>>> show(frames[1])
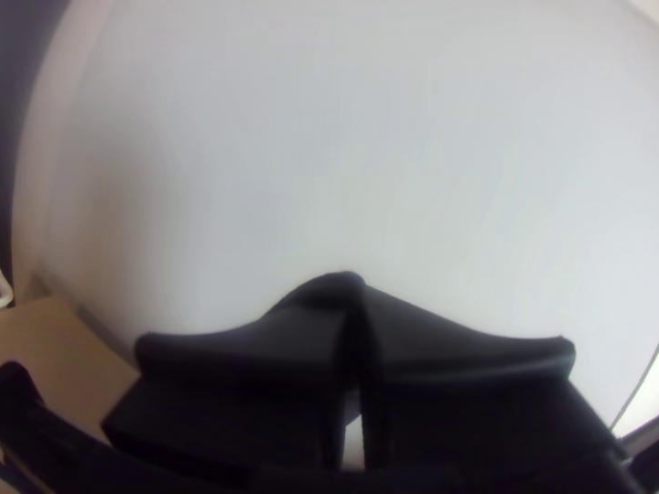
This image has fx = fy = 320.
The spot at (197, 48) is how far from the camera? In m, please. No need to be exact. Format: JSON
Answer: {"result_m": 0.58}
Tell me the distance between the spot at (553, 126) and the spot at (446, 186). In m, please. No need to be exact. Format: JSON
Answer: {"result_m": 0.25}
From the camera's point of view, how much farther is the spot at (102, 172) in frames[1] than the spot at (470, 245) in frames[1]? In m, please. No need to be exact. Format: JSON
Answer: {"result_m": 0.18}
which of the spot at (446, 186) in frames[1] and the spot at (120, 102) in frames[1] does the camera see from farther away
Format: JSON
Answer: {"result": "spot at (120, 102) in frames[1]"}
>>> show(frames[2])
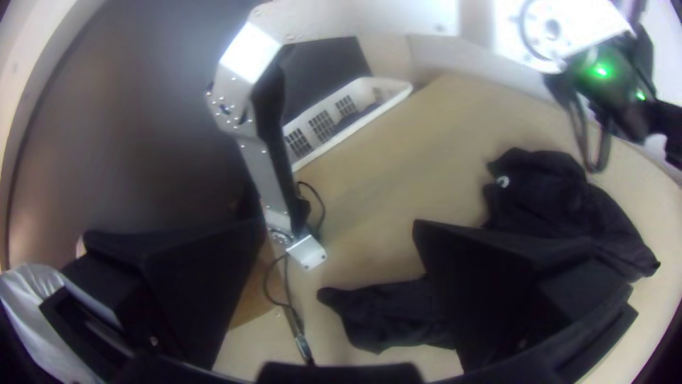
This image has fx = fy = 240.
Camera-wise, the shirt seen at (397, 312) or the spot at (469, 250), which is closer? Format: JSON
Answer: {"result": "spot at (469, 250)"}
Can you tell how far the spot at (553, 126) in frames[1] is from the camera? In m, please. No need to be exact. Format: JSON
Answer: {"result_m": 0.44}
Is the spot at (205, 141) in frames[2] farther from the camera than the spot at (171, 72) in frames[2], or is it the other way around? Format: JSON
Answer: {"result": "spot at (205, 141) in frames[2]"}
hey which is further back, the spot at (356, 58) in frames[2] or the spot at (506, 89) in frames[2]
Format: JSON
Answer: {"result": "spot at (356, 58) in frames[2]"}
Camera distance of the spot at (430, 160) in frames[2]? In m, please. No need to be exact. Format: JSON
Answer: {"result_m": 0.52}
